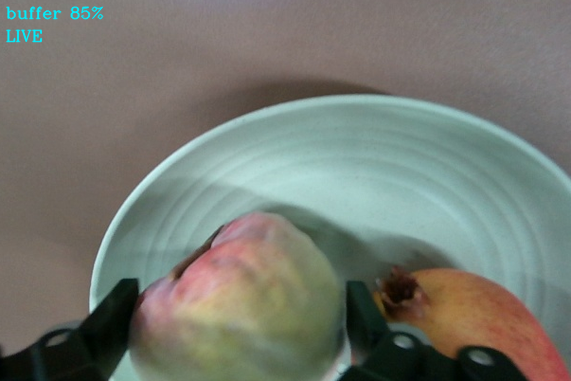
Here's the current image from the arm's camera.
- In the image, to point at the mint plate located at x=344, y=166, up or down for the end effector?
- Up.
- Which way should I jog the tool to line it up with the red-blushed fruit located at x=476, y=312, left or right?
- Right.
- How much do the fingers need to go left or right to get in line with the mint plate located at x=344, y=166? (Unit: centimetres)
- 4.2 cm to the right.
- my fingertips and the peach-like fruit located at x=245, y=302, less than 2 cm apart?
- Nope.
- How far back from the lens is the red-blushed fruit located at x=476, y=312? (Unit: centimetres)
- ~12.8 cm.
